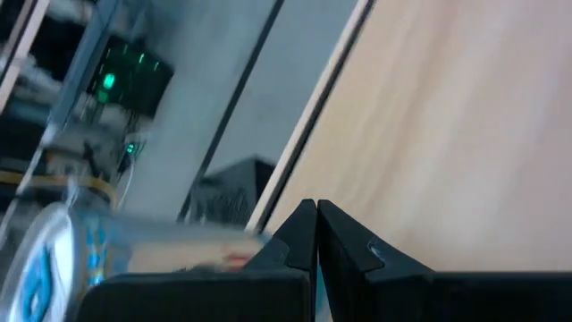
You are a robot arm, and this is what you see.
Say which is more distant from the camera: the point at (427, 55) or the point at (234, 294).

The point at (427, 55) is the farther one.

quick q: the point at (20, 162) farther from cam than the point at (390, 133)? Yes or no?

Yes

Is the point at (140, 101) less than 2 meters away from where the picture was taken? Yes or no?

No

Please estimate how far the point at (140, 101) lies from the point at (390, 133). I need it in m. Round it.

It's about 2.6 meters.

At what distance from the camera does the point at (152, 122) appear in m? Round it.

About 2.4 meters from the camera.

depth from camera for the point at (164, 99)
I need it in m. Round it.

The camera is 2.4 meters from the point at (164, 99).

